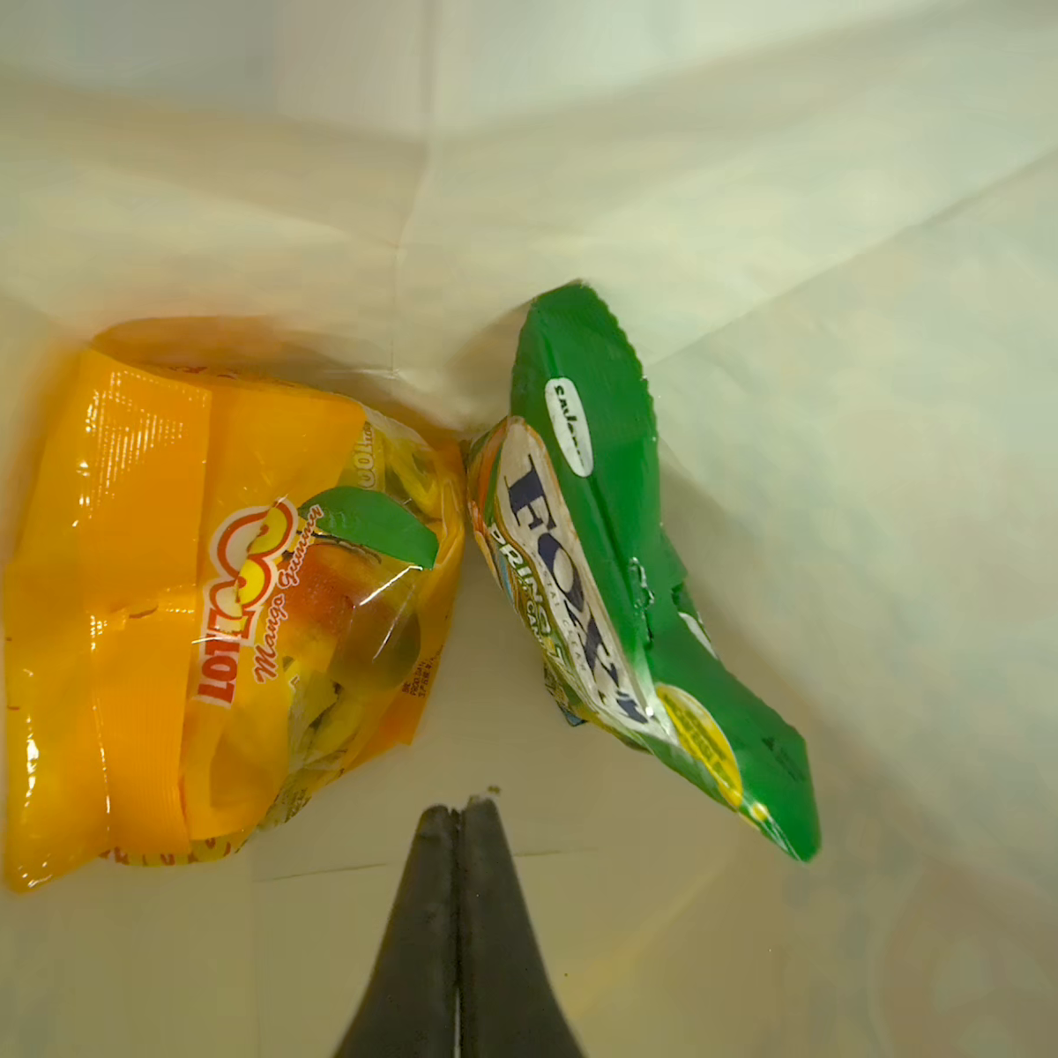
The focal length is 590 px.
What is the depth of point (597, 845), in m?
0.263
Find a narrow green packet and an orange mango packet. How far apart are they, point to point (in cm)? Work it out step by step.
Narrow green packet: pixel (562, 472), depth ≈ 14.3 cm
Orange mango packet: pixel (227, 600), depth ≈ 15.0 cm
Gap in the image plane ≈ 8.9 cm
Depth gap = 15.0 - 14.3 = 0.7 cm
Total distance = √(gap in the image plane² + depth gap²) = √(8.9² + 0.7²) = 8.9 cm
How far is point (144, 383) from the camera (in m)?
0.128
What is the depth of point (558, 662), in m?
0.187
